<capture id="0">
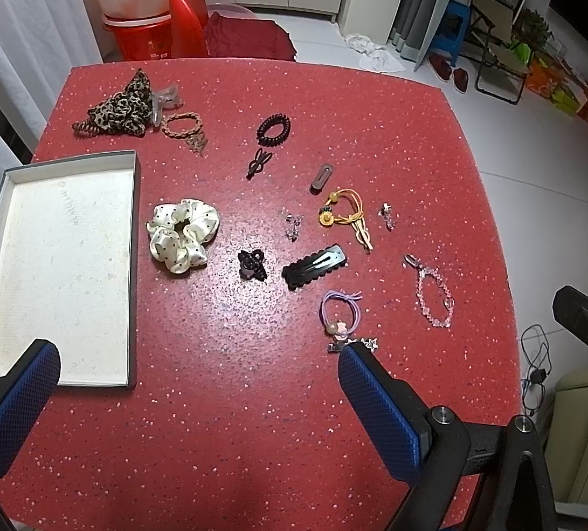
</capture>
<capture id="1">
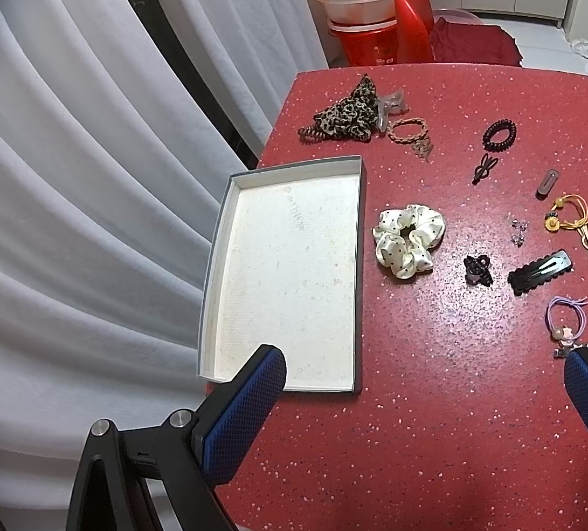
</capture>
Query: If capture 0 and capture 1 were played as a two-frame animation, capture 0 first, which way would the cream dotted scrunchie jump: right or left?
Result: right
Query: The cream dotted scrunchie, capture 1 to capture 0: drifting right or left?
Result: left
